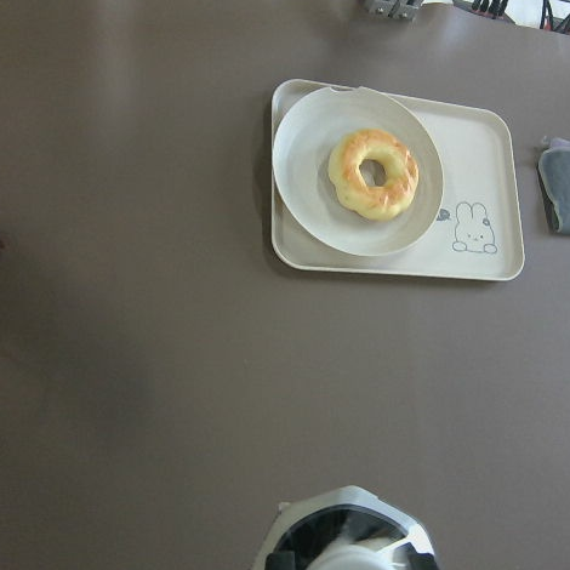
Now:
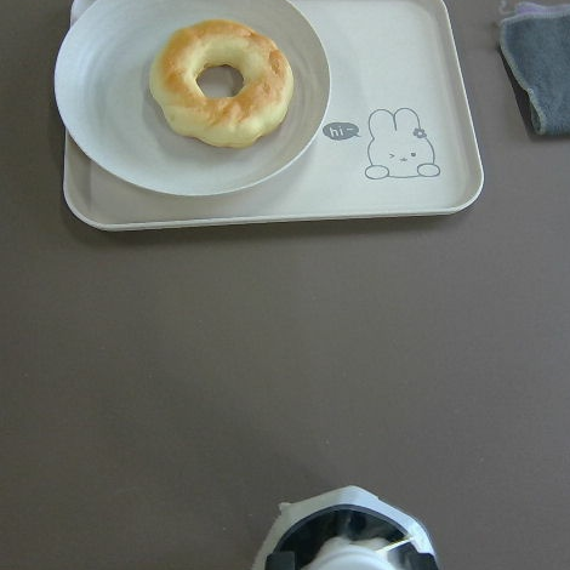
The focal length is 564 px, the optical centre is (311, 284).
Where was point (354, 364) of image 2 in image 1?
[440, 373]
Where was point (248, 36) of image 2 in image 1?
[394, 145]
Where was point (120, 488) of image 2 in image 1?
[304, 438]
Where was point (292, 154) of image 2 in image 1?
[415, 231]
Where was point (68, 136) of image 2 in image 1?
[276, 197]
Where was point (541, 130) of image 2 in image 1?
[558, 230]
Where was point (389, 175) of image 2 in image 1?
[466, 249]
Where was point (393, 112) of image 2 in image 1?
[471, 205]
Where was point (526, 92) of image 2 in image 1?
[552, 203]
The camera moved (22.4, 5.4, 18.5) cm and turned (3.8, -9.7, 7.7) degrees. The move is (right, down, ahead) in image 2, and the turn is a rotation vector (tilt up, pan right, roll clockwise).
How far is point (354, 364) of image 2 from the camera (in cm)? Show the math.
Match in image 1: (440, 373)
Lens distortion: small
Corrected for the turn = (440, 373) rotated by (-3.8, 9.7, -7.7) degrees = (562, 392)
Shift in x = 562 - 354 = 208 px
Pixels from centre = 562 - 311 = 251 px
Depth = (focal length * move right - pixels from centre * move ahead) / shift = (564 * 22.4 - 251 * 18.5) / 208 = (12633.6 - 4643.5) / 208 = 7990.1 / 208 = 38.4 cm
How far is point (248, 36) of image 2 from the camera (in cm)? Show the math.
Match in image 1: (394, 145)
Lens distortion: small
Corrected for the turn = (394, 145) rotated by (-3.8, 9.7, -7.7) degrees = (475, 163)
Shift in x = 475 - 248 = 227 px
Pixels from centre = 475 - 311 = 164 px
Depth = (focal length * move right - pixels from centre * move ahead) / shift = (564 * 22.4 - 164 * 18.5) / 227 = (12633.6 - 3034) / 227 = 9599.6 / 227 = 42.3 cm
